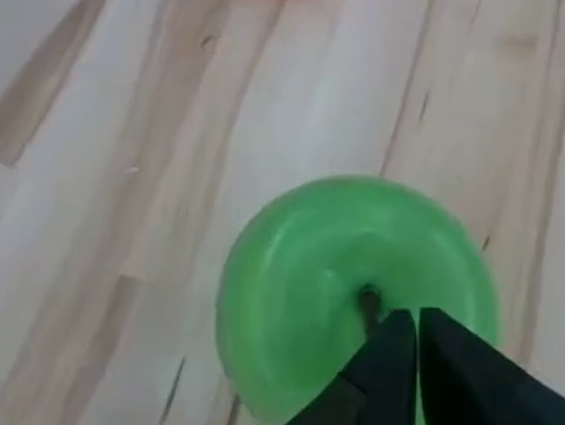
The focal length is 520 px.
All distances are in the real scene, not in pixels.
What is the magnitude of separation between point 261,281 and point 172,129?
10.3 centimetres

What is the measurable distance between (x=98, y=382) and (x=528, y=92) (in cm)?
20.5

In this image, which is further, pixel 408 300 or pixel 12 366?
pixel 12 366

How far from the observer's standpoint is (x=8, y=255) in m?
0.191

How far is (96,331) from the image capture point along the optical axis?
0.183 metres

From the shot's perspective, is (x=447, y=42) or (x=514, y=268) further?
(x=447, y=42)

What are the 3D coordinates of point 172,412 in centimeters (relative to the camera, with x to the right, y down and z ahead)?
(-3.6, 6.6, 17.4)

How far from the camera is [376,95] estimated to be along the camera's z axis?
21.5 cm

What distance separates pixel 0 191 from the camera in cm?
19.8

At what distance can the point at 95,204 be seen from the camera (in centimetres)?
19.7

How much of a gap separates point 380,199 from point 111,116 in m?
0.123

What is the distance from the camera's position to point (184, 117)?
20.9cm

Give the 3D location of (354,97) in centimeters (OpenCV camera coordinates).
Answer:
(3.0, -4.7, 21.4)

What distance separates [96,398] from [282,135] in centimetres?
11.3

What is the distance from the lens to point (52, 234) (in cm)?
19.3

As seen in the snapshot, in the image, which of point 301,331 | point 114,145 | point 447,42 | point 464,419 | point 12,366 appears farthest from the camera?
point 447,42

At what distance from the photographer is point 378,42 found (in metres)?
0.223

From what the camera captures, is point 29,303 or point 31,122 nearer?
point 29,303

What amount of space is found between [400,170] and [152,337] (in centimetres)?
11.0

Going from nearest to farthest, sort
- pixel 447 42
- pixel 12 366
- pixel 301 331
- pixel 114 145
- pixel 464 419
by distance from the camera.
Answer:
1. pixel 464 419
2. pixel 301 331
3. pixel 12 366
4. pixel 114 145
5. pixel 447 42

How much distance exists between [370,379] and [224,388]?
4.59 inches

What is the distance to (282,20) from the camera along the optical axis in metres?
0.225

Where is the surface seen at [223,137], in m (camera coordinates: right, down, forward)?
(-0.022, -0.028, 0.207)
